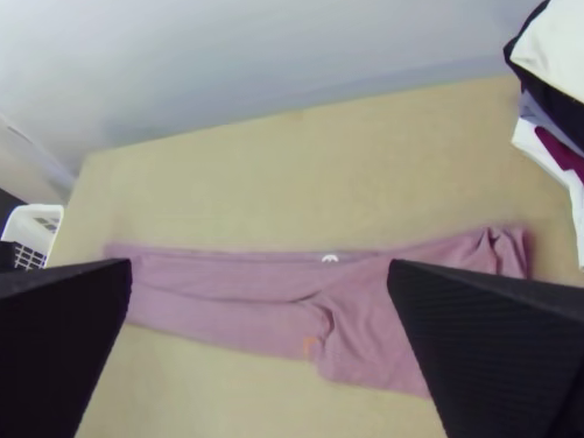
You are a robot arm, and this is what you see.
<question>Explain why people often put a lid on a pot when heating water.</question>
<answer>A lid traps heat and steam, so the water boils faster.</answer>
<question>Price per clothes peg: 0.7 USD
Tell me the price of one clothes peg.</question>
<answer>One clothes peg costs 0.7 USD.</answer>
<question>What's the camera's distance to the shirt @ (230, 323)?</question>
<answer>~47.8 cm</answer>
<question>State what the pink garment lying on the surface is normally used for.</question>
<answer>Wearing on the body</answer>
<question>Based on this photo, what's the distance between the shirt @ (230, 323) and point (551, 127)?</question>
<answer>~40.9 cm</answer>
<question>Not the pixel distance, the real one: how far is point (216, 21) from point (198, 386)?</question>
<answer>~50.6 cm</answer>
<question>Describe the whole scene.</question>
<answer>A mauve-pink garment lies partly folded on a beige surface in front of a pale wall. A white basket is at the left edge, and a pile of white, dark and maroon fabric items is at the right. Two dark gripper fingers reach in from the lower corners.</answer>
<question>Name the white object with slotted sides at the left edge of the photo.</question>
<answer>A plastic basket</answer>
